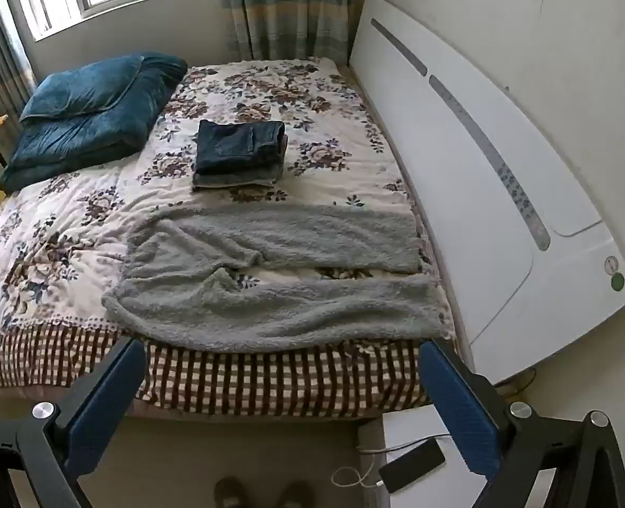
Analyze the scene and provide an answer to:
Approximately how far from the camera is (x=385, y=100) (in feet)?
4.603

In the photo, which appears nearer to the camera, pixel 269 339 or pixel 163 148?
pixel 269 339

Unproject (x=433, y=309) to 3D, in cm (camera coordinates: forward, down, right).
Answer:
(87.8, 16.1, 35.3)

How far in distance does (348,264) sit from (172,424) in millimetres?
972

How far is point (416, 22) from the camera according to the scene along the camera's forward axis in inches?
41.29

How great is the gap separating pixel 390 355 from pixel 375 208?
0.510m

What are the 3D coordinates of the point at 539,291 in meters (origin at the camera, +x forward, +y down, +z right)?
(0.614, 0.087, 0.534)

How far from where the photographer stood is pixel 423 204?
3.708 feet

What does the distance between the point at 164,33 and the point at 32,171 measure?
125.5 centimetres

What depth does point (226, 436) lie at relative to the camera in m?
1.104

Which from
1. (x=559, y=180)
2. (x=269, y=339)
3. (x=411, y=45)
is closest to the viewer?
(x=559, y=180)

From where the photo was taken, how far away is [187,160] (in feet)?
3.885

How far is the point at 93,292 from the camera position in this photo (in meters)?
0.820

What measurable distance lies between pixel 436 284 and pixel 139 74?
1683 millimetres

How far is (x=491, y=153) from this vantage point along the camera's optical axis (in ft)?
2.547

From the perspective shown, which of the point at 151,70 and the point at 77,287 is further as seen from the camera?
the point at 151,70

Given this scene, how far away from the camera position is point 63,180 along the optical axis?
43.60 inches

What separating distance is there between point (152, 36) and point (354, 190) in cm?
178.5

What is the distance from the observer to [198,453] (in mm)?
1049

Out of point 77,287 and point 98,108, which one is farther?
point 98,108

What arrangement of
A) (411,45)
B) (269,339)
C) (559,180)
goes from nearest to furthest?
(559,180), (269,339), (411,45)

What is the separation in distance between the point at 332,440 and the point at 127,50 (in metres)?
2.587

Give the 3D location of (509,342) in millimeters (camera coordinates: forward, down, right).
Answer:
(691, 224, 509)
